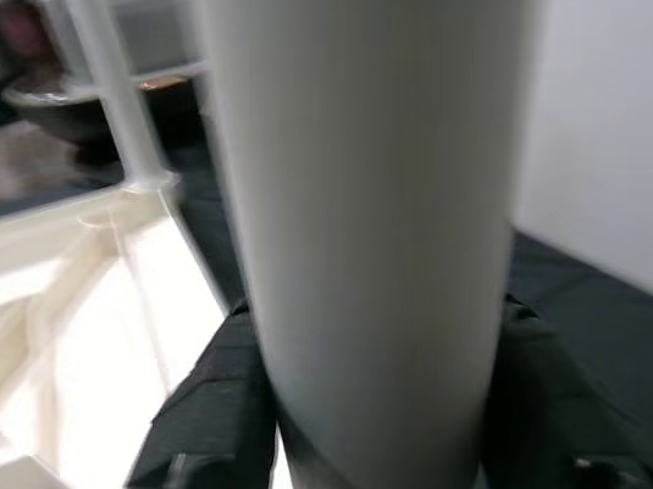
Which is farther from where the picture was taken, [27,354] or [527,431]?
[27,354]

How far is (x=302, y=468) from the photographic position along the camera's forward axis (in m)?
0.074

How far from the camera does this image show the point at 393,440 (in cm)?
6.5

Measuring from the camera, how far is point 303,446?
70 millimetres

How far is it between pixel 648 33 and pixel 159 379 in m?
0.376

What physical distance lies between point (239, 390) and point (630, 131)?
1.226 feet

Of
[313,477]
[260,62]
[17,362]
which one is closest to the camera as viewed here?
[260,62]

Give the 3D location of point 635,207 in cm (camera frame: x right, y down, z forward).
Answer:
(22.4, -2.7, 36.7)

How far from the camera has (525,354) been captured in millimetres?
71

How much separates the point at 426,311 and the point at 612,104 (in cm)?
36.6

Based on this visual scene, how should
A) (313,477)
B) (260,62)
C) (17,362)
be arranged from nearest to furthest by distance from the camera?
(260,62) → (313,477) → (17,362)

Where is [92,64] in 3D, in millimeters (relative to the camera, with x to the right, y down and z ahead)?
(-215, -165, 451)

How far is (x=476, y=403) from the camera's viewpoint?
68 mm

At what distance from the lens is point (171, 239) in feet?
1.408

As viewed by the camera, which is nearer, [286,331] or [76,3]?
[286,331]

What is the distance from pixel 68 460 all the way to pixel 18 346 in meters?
0.120

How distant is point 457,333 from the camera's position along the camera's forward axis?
0.060 metres

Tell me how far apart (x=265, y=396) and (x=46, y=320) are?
36.2 cm

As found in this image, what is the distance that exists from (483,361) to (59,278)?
41.6cm

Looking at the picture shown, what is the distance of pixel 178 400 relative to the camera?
0.213 ft

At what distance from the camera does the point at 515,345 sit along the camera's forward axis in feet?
0.239

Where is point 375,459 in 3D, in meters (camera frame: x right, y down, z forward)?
(0.007, 0.029, 0.066)

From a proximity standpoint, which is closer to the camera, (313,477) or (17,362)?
(313,477)
